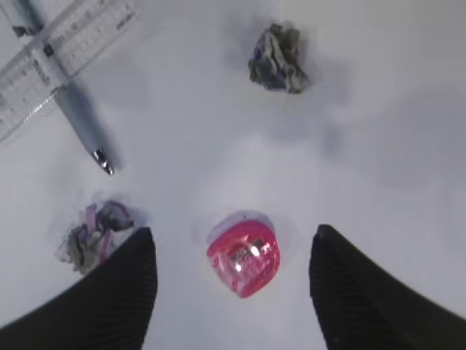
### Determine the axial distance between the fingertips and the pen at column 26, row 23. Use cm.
11.8 cm

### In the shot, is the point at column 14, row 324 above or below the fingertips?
below

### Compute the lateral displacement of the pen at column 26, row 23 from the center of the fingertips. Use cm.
11.1 cm left

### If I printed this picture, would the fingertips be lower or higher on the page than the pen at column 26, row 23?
lower

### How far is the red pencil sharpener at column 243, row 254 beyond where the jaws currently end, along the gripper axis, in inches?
2.7 in

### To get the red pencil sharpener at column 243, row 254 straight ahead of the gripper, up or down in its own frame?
down

